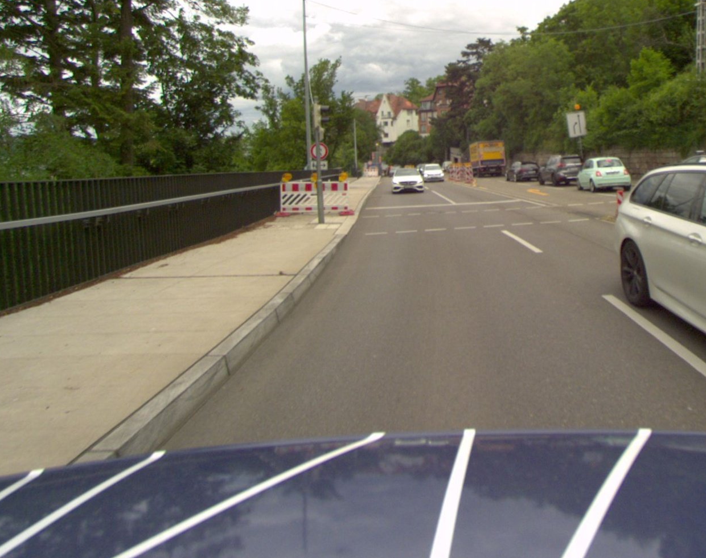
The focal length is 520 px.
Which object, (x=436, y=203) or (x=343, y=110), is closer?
(x=436, y=203)

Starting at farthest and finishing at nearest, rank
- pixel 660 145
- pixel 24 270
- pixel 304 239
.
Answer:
pixel 660 145 > pixel 304 239 > pixel 24 270

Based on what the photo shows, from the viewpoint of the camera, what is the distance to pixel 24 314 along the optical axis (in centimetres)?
656

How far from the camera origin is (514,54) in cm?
4197

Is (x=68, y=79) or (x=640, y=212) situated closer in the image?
(x=640, y=212)

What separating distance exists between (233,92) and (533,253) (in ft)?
41.4

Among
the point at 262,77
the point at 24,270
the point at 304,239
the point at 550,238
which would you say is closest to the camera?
the point at 24,270

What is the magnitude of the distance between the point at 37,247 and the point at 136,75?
1028 cm

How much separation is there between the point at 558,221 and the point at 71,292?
10.2 metres

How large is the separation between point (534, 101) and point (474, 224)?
32.6m

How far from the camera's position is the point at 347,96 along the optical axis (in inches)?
1382

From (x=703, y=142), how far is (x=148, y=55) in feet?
67.0

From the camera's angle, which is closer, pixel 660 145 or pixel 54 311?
pixel 54 311

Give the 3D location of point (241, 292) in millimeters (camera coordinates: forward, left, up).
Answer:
(7220, 1313, -124)

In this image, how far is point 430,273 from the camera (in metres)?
8.16

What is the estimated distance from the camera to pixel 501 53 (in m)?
49.2

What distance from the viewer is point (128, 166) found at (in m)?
15.3

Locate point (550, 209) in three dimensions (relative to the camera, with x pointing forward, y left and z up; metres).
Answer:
(15.73, -6.34, 2.10)

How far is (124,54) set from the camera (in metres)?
14.3

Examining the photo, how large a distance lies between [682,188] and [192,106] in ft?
53.0

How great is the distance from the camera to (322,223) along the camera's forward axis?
14.5 meters

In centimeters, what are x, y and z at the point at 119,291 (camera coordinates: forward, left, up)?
(773, 289, -7)

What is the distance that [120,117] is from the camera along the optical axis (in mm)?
14127
